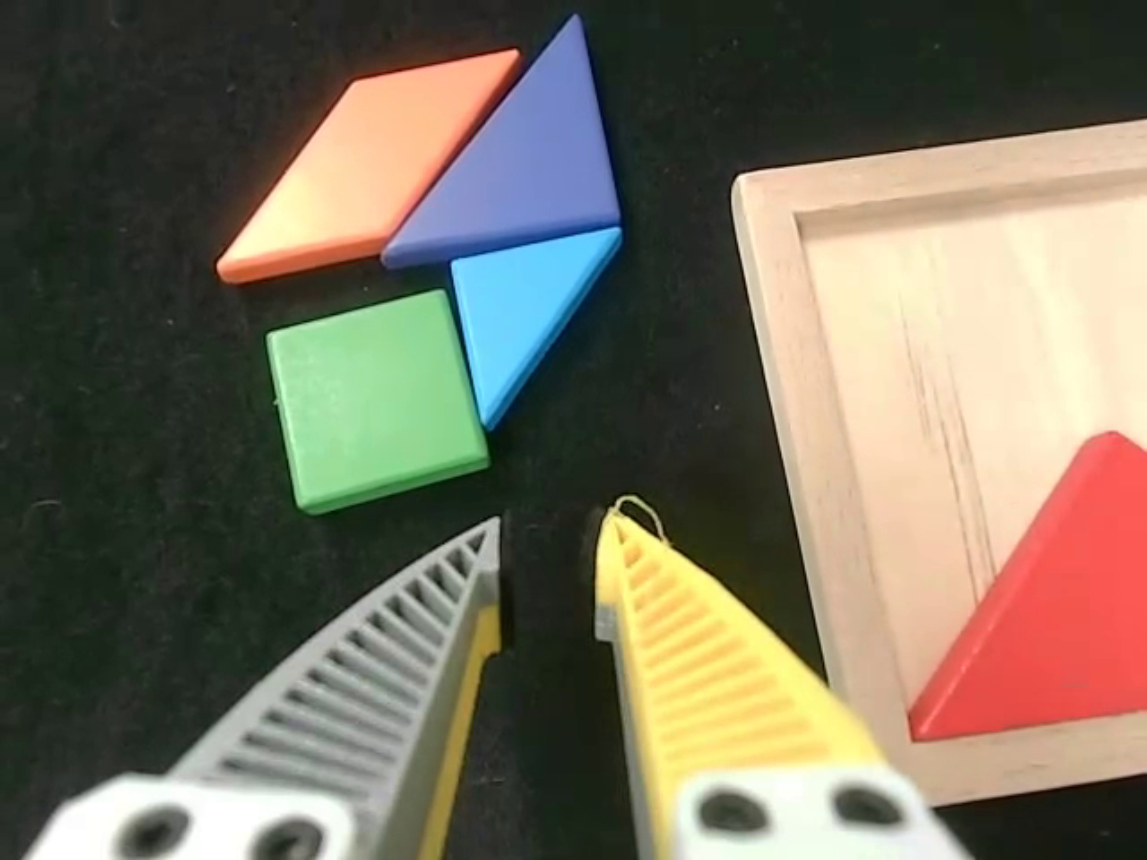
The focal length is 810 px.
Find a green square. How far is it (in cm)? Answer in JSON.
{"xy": [379, 400], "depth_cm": 14.6}
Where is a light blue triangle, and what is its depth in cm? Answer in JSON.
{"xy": [524, 310], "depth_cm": 15.1}
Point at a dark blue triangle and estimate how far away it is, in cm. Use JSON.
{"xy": [522, 162], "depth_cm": 15.8}
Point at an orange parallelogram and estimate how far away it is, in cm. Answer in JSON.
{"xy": [368, 162], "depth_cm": 15.9}
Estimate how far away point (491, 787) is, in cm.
14.2
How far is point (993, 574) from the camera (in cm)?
14.9
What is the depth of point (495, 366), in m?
0.15
